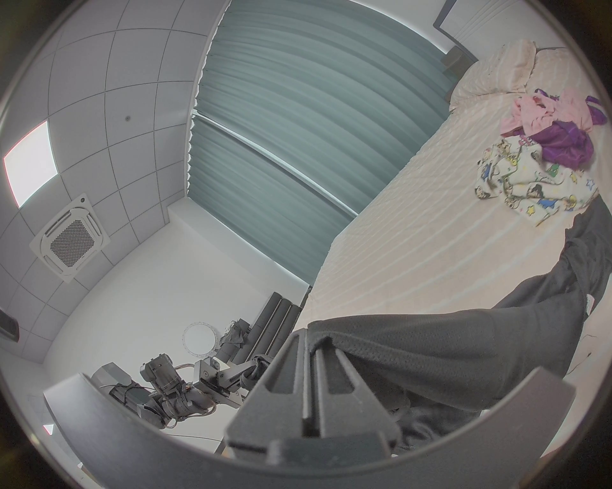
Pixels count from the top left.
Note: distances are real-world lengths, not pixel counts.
The direct distance between the point at (187, 309) and the point at (190, 124) works out to 8.8 ft.
Along the camera's viewing axis, the point at (336, 265) is 3.7 ft out.
A straight line from the point at (174, 200) to the point at (336, 265) would be 9.9 ft long.
The z-distance from the camera to the point at (344, 286) is 2.6 ft.
Comparing the point at (244, 281) with the point at (187, 309), the nearer to the camera is the point at (187, 309).
